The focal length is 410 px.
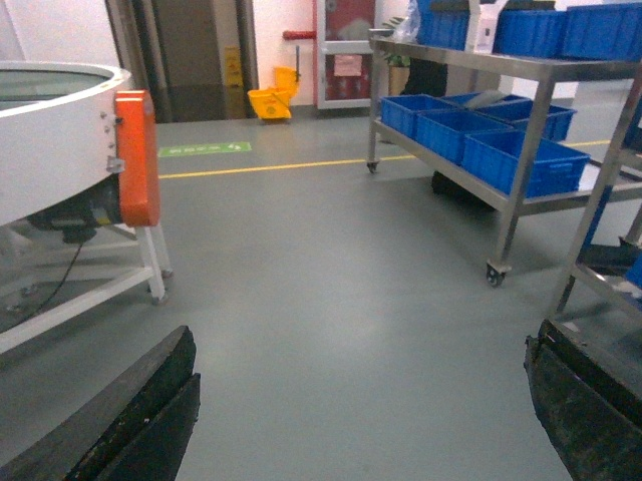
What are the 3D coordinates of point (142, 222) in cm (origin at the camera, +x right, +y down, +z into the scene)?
(-58.4, -8.5, 125.9)

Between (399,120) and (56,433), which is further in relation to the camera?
(399,120)

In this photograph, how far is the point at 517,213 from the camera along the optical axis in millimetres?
1588

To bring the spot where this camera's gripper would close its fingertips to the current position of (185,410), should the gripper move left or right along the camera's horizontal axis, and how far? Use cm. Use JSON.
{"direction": "left", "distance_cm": 4.2}

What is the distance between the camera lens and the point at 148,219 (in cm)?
125.6

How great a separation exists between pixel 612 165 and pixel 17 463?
4.967 ft

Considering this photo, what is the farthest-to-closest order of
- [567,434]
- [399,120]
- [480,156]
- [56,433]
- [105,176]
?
1. [399,120]
2. [480,156]
3. [105,176]
4. [567,434]
5. [56,433]

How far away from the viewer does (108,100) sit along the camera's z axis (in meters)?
1.17

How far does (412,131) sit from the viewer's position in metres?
2.31

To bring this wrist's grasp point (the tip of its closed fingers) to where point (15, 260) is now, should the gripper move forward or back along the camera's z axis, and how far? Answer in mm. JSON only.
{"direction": "forward", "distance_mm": 1415}

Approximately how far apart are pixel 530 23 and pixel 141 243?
181.4cm

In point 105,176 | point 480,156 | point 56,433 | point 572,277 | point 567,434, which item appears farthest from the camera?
point 480,156

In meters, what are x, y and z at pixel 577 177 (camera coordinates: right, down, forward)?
(1.006, -0.296, 1.649)

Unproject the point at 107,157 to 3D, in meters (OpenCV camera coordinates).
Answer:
(-0.647, -0.269, 1.173)

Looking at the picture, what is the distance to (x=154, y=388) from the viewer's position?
0.08 m

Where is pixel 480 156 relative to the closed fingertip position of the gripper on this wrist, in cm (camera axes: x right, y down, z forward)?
(65.2, -43.5, 168.3)

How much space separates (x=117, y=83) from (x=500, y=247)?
4.966ft

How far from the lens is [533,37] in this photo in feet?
5.64

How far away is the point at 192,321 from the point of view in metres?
1.53

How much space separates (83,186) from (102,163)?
0.319 feet

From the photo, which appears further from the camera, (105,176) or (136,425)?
(105,176)

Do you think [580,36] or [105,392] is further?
[580,36]

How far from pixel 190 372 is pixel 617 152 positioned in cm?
146.9

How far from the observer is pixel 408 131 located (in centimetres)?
235.5

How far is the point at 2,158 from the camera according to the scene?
0.91 metres

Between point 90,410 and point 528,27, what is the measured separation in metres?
2.13

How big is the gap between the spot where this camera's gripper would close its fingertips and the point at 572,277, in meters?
1.61
